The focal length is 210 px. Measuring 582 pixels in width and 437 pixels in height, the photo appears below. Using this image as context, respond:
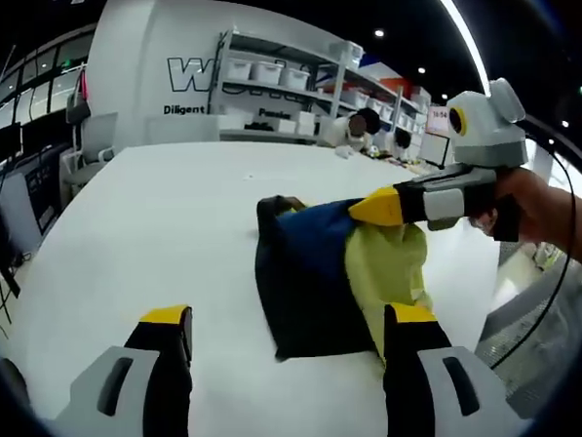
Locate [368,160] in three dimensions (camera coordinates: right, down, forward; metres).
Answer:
(0.496, -0.366, 1.213)

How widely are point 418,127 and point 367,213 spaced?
16.507 ft

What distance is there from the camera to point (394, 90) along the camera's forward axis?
11.678 feet

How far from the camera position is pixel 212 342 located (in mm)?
145

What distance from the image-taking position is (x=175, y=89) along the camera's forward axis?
1.857 meters

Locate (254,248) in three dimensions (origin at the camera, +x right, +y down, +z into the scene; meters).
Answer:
(-0.048, 0.040, 0.274)

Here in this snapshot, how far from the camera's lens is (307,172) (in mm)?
664

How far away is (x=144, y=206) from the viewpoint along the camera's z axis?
31.6cm

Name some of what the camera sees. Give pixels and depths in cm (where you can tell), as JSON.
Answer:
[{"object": "person", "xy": [362, 124]}, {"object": "white table", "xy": [167, 226], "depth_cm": 27.8}]

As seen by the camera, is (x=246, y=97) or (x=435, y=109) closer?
(x=435, y=109)

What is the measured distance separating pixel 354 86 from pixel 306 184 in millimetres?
3598

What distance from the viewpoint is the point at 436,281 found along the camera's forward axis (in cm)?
25.5

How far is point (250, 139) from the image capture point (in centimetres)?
248.0

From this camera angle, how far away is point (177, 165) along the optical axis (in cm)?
55.1

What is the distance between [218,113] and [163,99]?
2.608ft

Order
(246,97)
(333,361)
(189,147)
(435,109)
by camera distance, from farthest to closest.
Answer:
(246,97) > (435,109) > (189,147) > (333,361)

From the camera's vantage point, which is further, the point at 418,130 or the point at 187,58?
the point at 418,130

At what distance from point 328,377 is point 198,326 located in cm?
12.1
